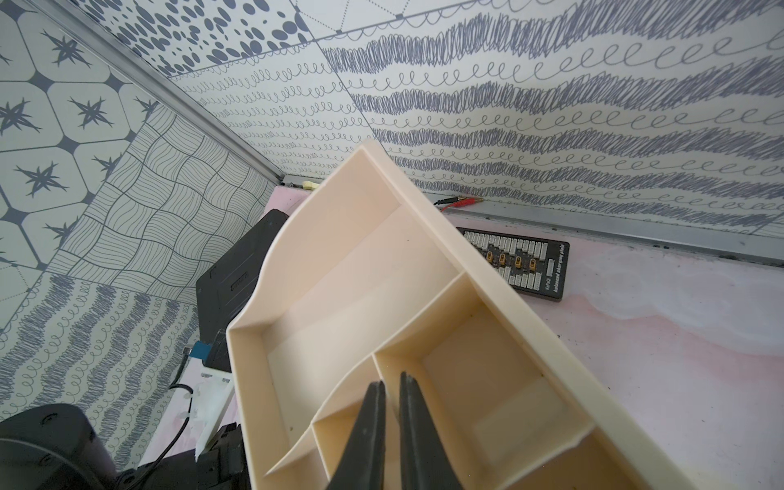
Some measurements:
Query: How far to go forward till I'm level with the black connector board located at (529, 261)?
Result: Projected onto the approach axis, the distance from the fingertips to the black connector board located at (529, 261) comes to 0.234m.
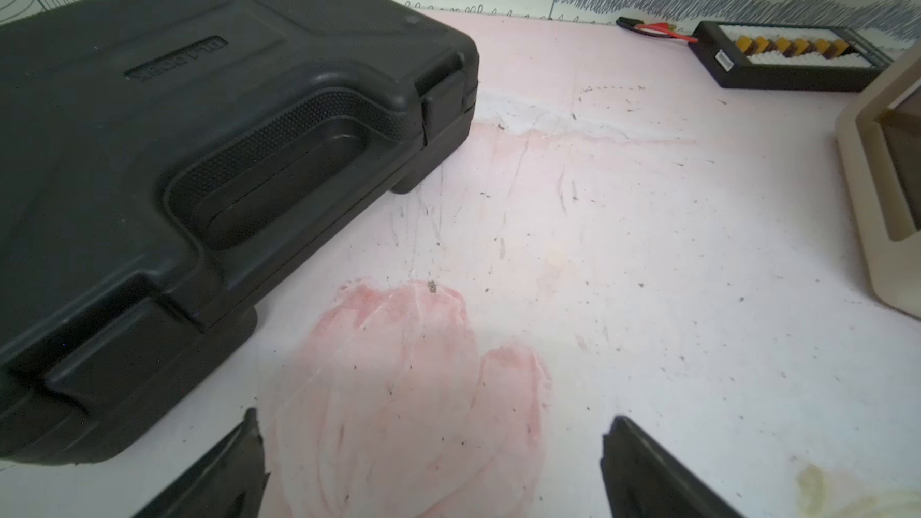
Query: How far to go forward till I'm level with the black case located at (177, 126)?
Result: Projected onto the approach axis, the distance from the fingertips to the black case located at (177, 126) comes to 0.076m.
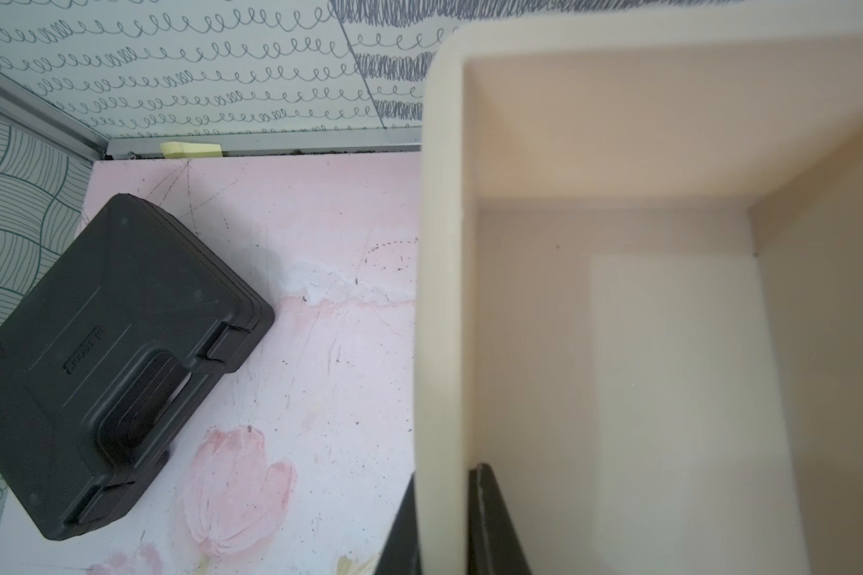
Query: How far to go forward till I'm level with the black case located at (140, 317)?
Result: Projected onto the approach axis, the distance from the fingertips to the black case located at (140, 317) comes to 0.202m.
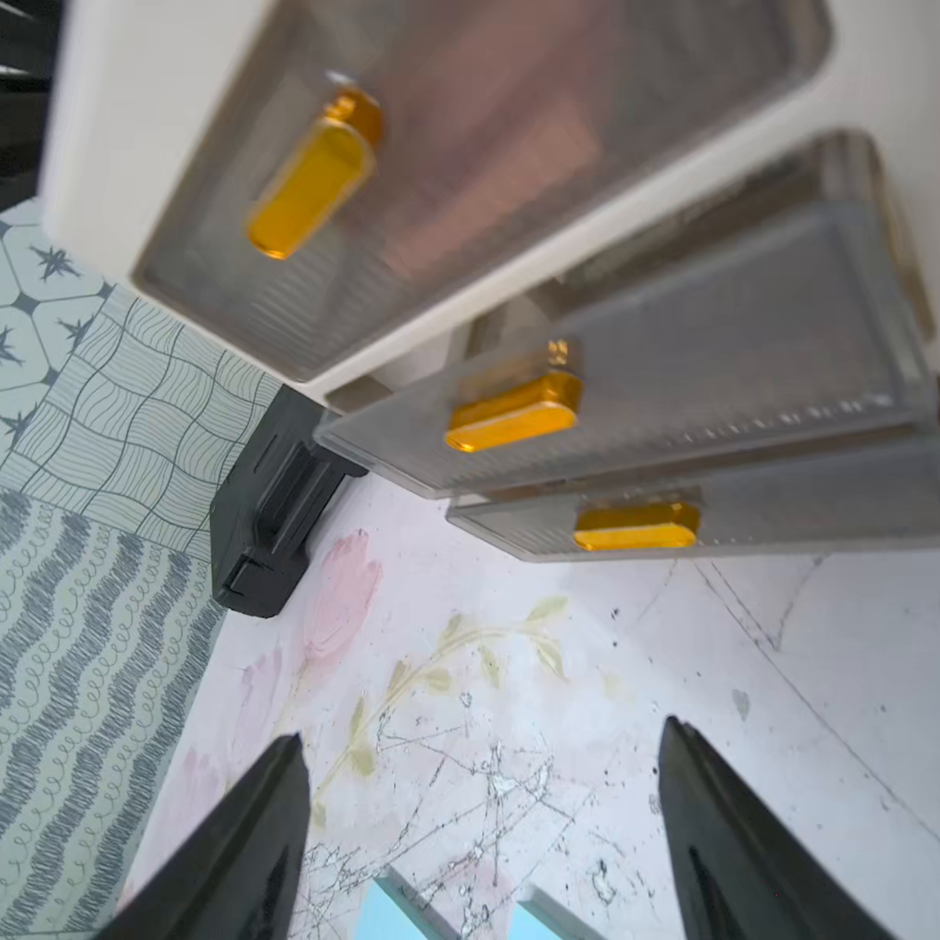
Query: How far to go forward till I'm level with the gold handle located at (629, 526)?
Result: Projected onto the approach axis, the distance from the fingertips to the gold handle located at (629, 526) comes to 0.098m.
